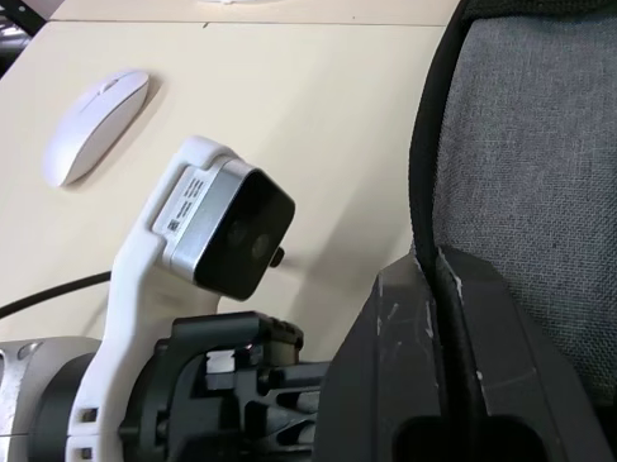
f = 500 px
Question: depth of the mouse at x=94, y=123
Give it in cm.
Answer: 37.6

